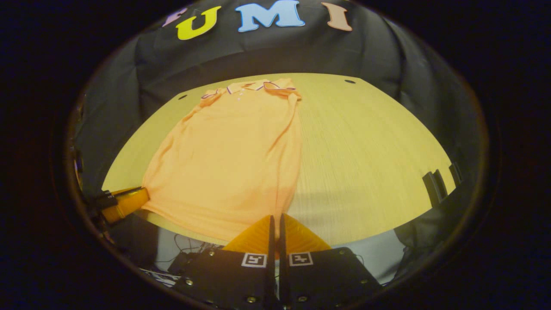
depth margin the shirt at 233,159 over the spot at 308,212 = 6.4cm
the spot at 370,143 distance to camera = 22.0cm
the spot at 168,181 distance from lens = 19.2cm
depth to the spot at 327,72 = 57.2cm
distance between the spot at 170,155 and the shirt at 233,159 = 16.2cm
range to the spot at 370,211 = 13.9cm
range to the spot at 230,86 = 47.1cm
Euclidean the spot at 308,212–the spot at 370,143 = 19.1cm
